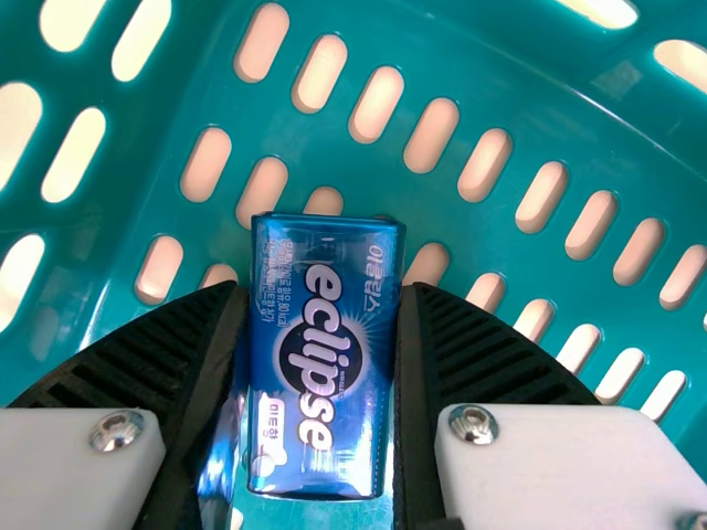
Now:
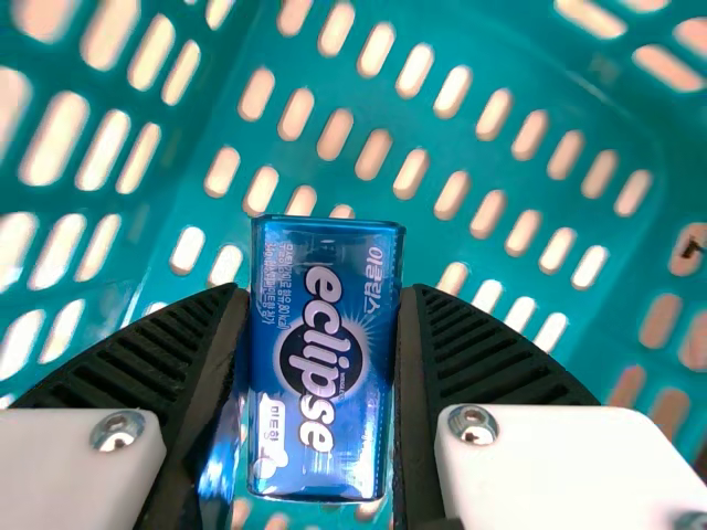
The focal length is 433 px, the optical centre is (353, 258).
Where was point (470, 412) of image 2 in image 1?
on the gripper
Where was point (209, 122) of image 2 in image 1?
[130, 198]
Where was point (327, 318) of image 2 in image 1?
moved
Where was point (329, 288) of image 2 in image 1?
moved
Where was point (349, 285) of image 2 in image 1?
moved
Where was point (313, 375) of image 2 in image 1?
moved
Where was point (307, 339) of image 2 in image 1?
moved
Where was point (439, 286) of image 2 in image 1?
hidden
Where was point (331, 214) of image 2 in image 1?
hidden
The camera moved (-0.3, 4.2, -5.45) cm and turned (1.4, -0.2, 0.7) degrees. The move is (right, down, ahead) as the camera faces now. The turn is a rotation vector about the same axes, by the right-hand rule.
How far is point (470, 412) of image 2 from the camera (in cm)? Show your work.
In image 1: it moves with the camera, so can't triangulate
Estimated depth ≈ 6.8 cm
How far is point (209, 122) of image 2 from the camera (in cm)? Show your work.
In image 1: (130, 198)
Lens distortion: small
Without the rotation = (130, 198) rotated by (-1.4, 0.2, -0.7) degrees = (132, 212)
Shift in y = 212 − 122 = 90 px
Pixels from centre = 212 − 258 = -46 px
Depth = (focal length × move down − pixels from centre × move ahead) / shift = (433 × 4.2 − (-46) × (-5.45)) / 90 = (1818.6 − 250.7) / 90 = 1567.9 / 90 = 17.4 cm
